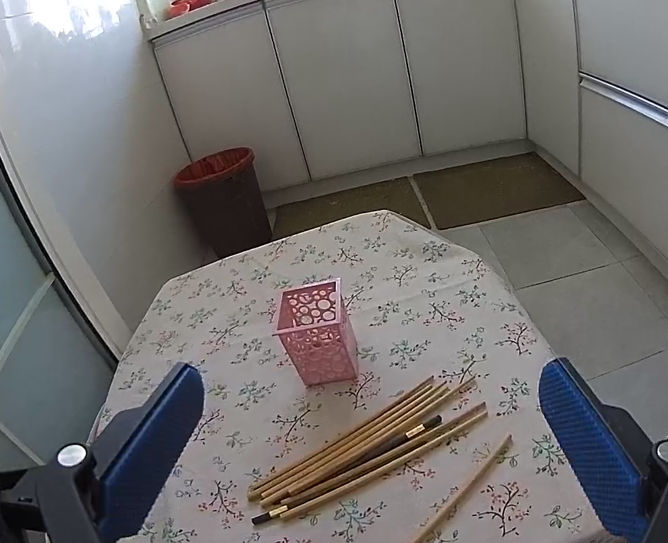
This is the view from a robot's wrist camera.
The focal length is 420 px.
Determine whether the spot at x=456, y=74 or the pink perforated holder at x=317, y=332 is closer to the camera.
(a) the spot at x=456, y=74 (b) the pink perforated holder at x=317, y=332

b

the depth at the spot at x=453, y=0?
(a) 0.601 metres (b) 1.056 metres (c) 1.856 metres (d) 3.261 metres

b

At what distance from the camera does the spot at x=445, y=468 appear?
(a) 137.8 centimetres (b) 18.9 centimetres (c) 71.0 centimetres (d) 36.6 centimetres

d

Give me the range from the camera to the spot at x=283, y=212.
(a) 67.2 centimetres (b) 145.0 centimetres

b

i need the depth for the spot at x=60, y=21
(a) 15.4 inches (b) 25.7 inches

b

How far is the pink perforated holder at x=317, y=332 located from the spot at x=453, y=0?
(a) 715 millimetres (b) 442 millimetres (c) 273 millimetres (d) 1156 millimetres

d

